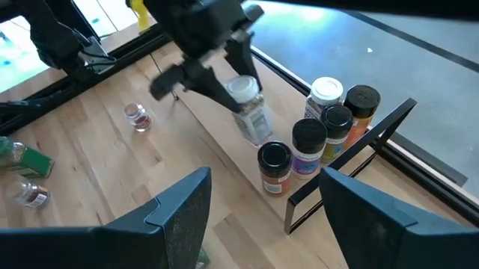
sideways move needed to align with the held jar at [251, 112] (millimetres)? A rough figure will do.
2 millimeters left
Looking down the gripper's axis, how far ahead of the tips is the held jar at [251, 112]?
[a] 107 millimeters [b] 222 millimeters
[b] 222 millimeters
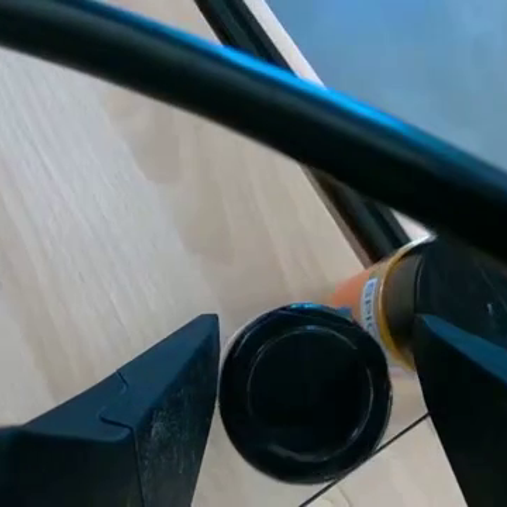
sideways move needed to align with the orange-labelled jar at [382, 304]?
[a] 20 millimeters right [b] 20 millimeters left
[a] 20 millimeters right
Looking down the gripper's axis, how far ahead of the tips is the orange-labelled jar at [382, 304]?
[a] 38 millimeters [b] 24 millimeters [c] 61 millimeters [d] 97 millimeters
[b] 24 millimeters
